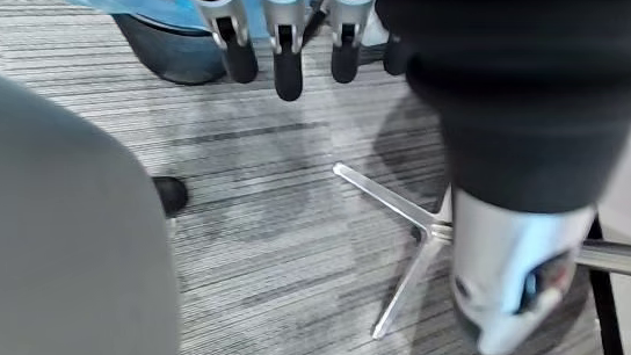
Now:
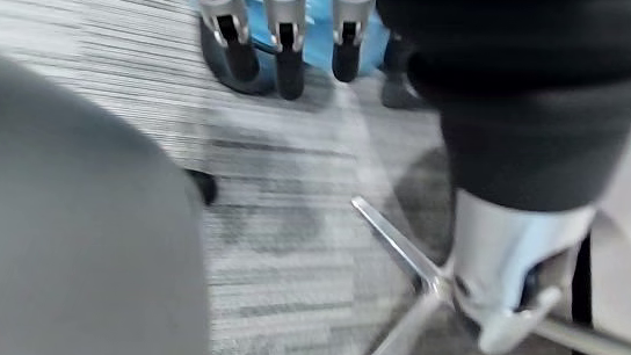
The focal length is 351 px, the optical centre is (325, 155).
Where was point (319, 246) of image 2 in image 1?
[309, 221]
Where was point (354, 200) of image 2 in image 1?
[334, 167]
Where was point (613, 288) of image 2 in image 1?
[613, 193]
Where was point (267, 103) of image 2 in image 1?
[219, 90]
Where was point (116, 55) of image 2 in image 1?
[43, 76]
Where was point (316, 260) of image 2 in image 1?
[308, 235]
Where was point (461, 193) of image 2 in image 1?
on the gripper
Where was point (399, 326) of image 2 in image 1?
[406, 279]
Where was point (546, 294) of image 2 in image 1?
on the gripper
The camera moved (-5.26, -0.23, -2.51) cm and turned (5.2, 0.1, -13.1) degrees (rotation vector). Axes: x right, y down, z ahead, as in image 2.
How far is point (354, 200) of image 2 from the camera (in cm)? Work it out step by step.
In image 1: (334, 167)
Lens distortion: small
Without the rotation = (334, 167) rotated by (-5.2, -0.1, 13.1) degrees = (327, 200)
Shift in x = 327 − 354 = -27 px
Pixels from centre = 327 − 325 = 2 px
Depth = (focal length × move right − pixels from centre × move ahead) ÷ shift = (351 × (-5.26) − 2 × (-2.51)) ÷ (-27) = (-1846.26 − (-5.02)) ÷ (-27) = -1841.24 ÷ (-27) = 68.2 cm
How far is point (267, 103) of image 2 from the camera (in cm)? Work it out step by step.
In image 1: (219, 90)
Lens distortion: small
Without the rotation = (219, 90) rotated by (-5.2, -0.1, 13.1) degrees = (234, 100)
Shift in x = 234 − 267 = -33 px
Pixels from centre = 234 − 325 = -91 px
Depth = (focal length × move right − pixels from centre × move ahead) ÷ shift = (351 × (-5.26) − (-91) × (-2.51)) ÷ (-33) = (-1846.26 − 228.41) ÷ (-33) = -2074.67 ÷ (-33) = 62.9 cm
